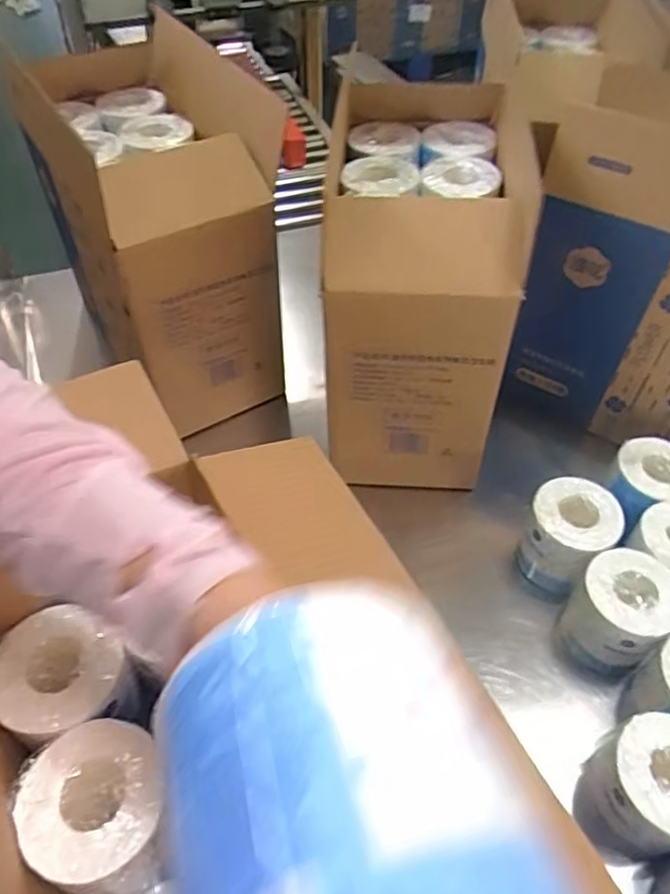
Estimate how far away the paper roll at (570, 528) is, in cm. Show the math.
Edges: (520, 573), (606, 489)
Actual size ≈ 14.6 cm
Apparent size = √((606 − 520)² + (573 − 489)²) = 120 px
Focal length ≈ 630 px
Depth = focal length × actual size ÷ apparent size = 630 × 14.6 ÷ 120 = 76.7 cm
